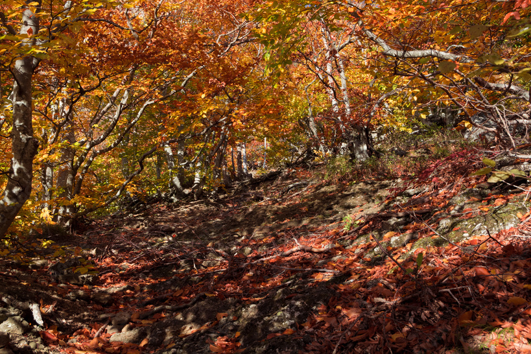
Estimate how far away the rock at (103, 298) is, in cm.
487.9
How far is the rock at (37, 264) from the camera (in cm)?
564.8
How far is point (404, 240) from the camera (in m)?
4.24
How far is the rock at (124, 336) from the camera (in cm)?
364.1
